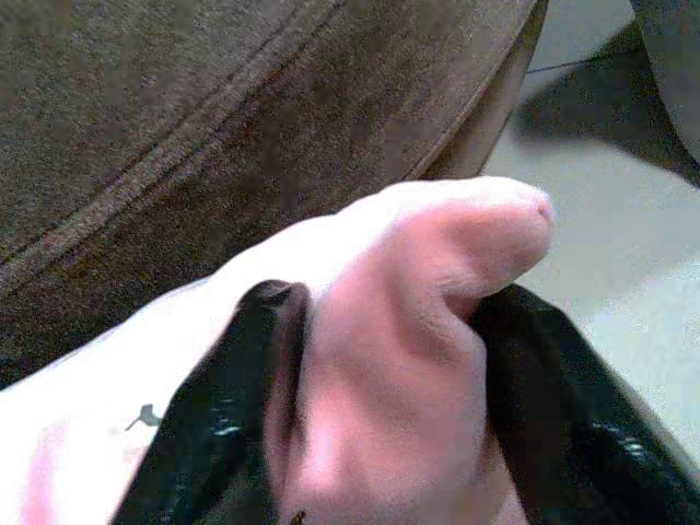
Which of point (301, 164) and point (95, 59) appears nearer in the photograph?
point (95, 59)

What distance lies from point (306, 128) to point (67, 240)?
8.1 centimetres

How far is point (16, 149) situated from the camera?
12.0 cm

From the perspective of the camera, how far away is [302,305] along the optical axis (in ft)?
0.30

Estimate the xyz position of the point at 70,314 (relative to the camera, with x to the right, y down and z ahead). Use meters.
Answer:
(-0.087, 0.017, 0.139)

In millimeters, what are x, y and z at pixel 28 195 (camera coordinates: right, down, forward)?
(-89, -18, 124)

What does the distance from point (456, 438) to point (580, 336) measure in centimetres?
2.7

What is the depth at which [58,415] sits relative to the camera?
11.5 cm

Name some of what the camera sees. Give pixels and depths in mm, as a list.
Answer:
- pink fabric (417, 329): 76 mm

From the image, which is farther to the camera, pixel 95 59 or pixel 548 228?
pixel 95 59

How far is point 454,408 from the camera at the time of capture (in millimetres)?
77

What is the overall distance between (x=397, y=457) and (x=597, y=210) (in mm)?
415

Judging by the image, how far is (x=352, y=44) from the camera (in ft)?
0.49

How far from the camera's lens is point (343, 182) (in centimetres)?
18.3

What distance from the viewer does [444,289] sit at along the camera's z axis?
0.249ft

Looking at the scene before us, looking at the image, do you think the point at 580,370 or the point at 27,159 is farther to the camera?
the point at 27,159

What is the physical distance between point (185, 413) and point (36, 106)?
0.10 meters

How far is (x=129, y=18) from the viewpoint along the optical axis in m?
0.12
